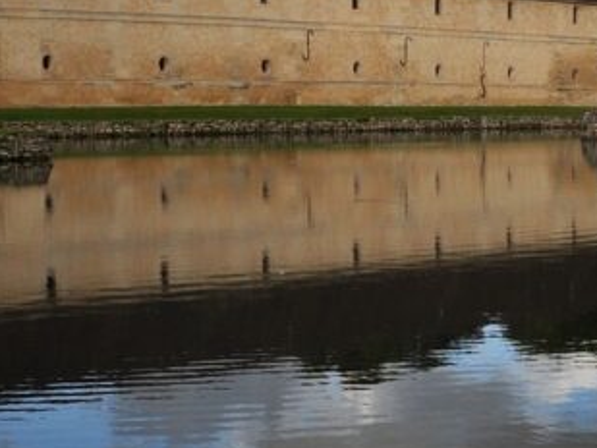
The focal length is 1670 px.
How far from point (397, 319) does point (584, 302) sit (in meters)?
1.68

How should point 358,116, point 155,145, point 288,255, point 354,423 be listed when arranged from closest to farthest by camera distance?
point 354,423 → point 288,255 → point 155,145 → point 358,116

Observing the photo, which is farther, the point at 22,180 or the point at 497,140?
the point at 497,140

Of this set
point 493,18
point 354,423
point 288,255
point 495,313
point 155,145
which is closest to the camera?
point 354,423

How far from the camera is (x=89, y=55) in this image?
4423cm

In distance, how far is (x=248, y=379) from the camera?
935 cm

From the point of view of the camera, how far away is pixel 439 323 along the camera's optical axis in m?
11.2

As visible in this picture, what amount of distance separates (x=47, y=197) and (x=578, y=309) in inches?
408

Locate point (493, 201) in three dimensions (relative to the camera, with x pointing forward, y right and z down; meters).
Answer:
(20.47, 2.39, -0.27)

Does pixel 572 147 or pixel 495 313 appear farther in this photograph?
pixel 572 147

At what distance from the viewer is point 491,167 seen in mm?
27479

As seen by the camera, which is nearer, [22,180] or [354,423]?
[354,423]

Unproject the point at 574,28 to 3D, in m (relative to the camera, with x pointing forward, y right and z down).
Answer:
(56.30, 9.36, -6.68)

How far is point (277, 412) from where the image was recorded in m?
8.55

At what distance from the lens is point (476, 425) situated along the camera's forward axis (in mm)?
8215

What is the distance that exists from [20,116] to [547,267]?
996 inches

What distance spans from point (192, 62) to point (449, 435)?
38701 millimetres

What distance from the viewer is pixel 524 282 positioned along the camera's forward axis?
1318 cm

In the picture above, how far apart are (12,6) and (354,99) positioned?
11.4m

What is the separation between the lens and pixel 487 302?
39.8 feet

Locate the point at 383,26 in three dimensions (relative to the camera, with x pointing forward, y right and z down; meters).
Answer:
(50.42, 2.55, -5.96)

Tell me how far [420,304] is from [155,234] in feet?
16.6

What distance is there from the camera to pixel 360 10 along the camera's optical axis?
49.8 metres
